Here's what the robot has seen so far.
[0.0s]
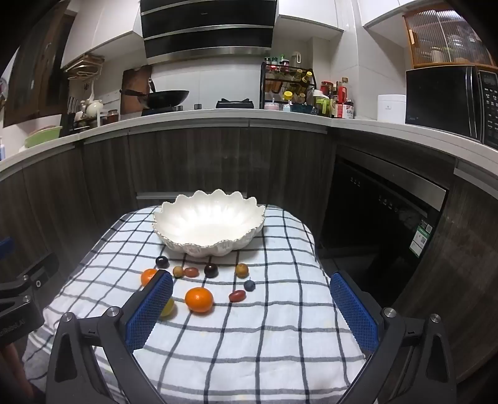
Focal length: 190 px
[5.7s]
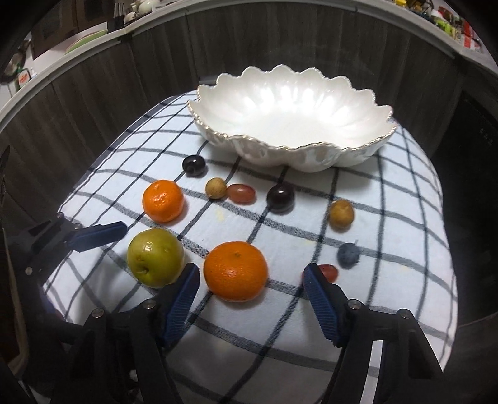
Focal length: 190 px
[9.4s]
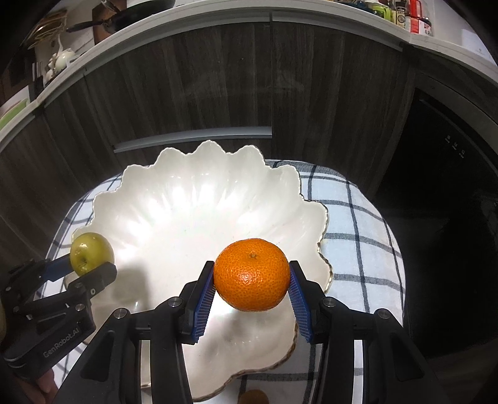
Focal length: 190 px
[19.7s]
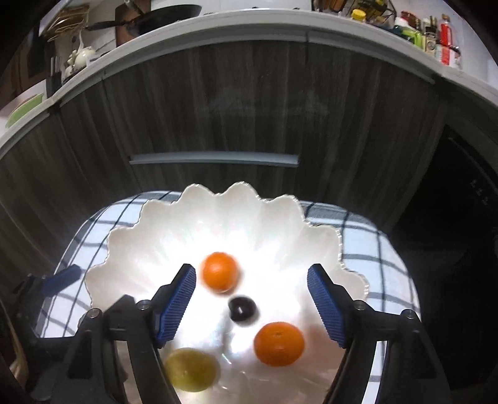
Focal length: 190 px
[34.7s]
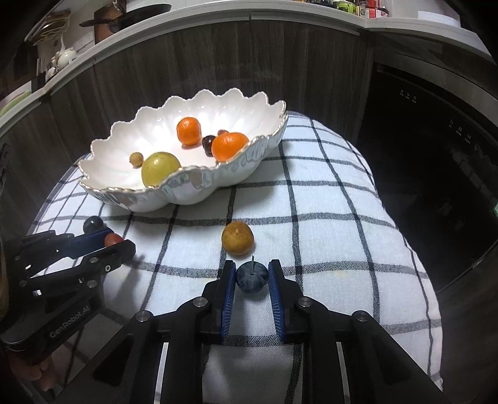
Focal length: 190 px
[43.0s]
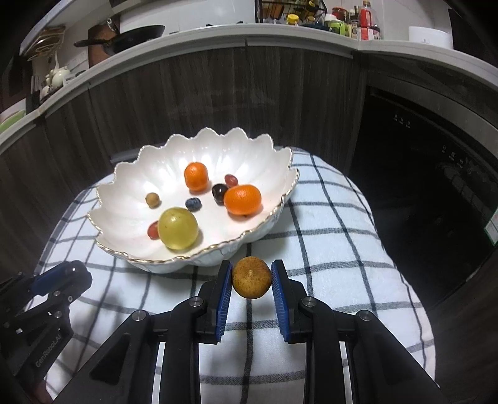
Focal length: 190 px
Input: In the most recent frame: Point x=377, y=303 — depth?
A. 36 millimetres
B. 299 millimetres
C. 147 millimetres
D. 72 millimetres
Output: C
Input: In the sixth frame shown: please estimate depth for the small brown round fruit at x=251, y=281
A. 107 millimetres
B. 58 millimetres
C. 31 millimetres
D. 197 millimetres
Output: A
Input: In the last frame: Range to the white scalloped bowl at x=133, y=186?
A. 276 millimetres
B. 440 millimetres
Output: A
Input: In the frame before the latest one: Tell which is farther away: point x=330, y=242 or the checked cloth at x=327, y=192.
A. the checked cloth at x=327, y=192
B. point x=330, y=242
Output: A
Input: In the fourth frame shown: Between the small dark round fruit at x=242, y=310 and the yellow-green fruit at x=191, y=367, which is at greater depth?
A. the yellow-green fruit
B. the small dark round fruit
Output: B
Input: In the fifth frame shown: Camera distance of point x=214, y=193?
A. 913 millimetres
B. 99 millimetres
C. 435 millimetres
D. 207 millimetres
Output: D
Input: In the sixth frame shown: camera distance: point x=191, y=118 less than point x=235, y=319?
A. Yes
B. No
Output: B
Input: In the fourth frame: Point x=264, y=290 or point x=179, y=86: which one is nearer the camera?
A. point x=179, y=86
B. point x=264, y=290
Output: B
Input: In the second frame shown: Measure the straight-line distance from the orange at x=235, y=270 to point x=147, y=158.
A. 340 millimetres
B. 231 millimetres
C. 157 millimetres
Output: B
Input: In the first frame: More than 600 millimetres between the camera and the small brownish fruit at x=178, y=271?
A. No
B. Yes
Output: A
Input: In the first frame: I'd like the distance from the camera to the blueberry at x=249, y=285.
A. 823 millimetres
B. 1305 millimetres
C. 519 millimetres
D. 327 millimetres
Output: D
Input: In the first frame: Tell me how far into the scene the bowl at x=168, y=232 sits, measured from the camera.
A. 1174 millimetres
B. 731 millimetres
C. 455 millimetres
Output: C
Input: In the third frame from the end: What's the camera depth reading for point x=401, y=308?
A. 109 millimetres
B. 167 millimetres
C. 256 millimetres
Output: B
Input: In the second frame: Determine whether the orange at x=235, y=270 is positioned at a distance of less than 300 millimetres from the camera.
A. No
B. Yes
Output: B
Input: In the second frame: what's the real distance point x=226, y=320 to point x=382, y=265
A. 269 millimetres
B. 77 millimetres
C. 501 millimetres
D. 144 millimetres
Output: D
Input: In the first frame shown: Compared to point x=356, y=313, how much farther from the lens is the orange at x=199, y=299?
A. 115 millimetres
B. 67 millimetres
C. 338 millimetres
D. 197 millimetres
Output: D
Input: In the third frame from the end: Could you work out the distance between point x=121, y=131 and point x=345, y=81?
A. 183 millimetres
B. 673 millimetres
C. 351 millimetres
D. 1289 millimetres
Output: B
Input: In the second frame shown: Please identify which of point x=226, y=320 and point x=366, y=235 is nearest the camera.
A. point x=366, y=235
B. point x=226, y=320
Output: B
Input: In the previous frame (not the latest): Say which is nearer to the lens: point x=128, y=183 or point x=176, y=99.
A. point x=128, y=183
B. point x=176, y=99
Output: A
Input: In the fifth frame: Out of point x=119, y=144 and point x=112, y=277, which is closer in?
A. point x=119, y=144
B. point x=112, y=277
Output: B
